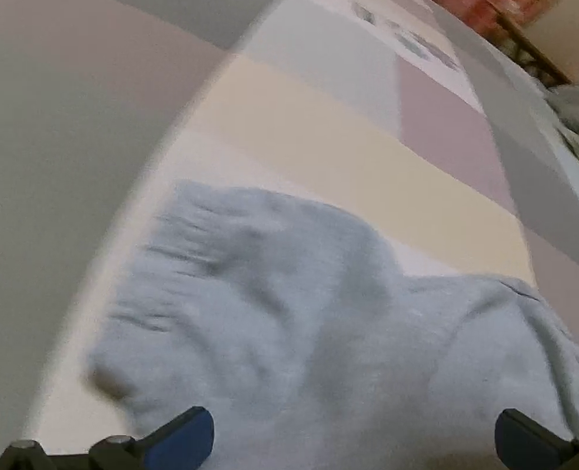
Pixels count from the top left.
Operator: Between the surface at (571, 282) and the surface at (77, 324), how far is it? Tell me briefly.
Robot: roughly 478 millimeters
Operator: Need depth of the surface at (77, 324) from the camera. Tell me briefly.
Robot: The depth is 165 millimeters.
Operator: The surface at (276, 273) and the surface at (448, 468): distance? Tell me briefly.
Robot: Looks like 135 millimeters.
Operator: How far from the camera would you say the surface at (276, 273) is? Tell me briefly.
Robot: Somewhere near 219 millimeters.
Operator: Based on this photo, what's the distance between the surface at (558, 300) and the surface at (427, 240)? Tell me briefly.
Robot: Looks like 185 millimeters.
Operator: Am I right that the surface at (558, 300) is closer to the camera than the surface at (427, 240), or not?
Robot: no
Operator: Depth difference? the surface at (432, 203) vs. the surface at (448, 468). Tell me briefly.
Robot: 163 millimeters, approximately.
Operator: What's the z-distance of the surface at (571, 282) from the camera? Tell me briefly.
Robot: That's 419 millimeters.
